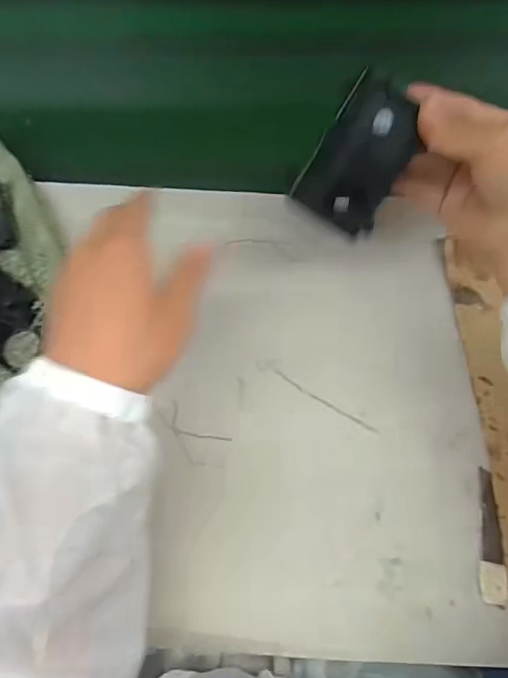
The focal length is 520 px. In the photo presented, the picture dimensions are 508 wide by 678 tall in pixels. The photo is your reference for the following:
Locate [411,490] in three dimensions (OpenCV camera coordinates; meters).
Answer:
(0.127, 0.122, 0.419)

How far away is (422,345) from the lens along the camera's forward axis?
0.451 meters

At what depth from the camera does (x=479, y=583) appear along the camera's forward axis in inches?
15.63

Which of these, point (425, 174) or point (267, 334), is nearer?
point (425, 174)

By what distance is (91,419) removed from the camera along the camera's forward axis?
260mm

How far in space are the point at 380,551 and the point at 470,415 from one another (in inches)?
5.37

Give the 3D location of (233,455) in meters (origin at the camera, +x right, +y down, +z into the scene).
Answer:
(-0.017, 0.097, 0.434)

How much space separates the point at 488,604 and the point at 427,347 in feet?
0.665

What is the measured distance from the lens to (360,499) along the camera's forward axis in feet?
1.366

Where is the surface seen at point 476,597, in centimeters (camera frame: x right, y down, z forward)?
(16.8, 19.5, 39.4)

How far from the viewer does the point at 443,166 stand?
15.72 inches

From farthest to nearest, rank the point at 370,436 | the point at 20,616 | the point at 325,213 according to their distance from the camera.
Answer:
the point at 370,436 → the point at 325,213 → the point at 20,616

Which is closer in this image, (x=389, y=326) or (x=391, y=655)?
(x=391, y=655)

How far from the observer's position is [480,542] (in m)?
0.406

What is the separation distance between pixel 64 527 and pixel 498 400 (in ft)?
1.159

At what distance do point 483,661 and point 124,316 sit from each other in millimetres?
358

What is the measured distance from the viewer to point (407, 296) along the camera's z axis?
1.463 feet

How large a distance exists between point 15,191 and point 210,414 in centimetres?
26.6

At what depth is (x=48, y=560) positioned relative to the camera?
0.248 meters

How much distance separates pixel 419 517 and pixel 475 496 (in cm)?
4.9

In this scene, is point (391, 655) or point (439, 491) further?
point (439, 491)

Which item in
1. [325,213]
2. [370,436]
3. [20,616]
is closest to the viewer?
[20,616]

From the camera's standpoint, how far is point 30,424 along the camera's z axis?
10.18 inches
